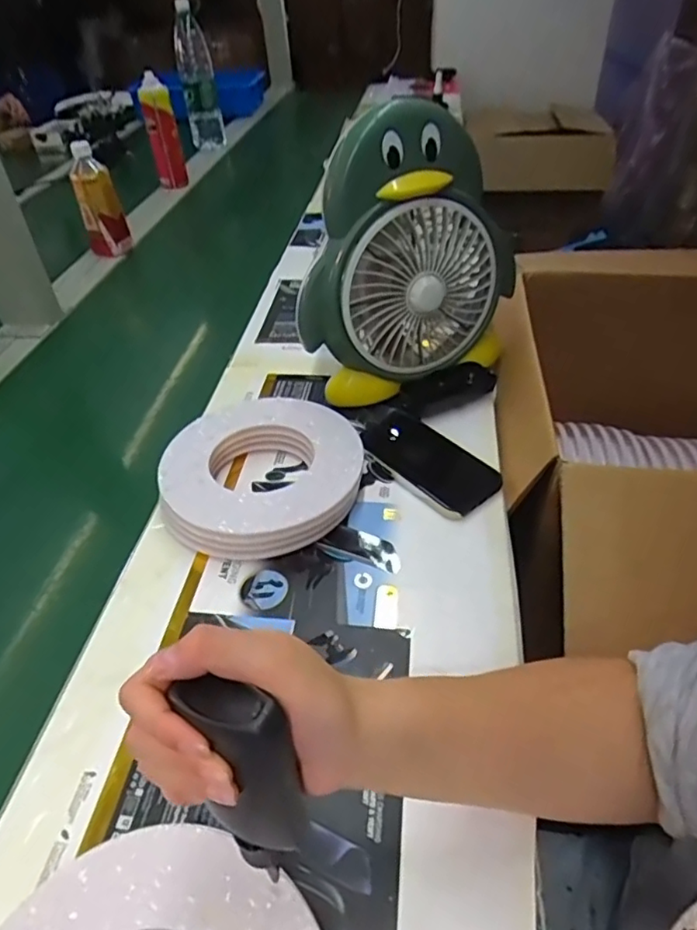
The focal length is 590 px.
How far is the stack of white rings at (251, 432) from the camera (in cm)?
58.9
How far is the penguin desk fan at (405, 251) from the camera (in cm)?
65.5
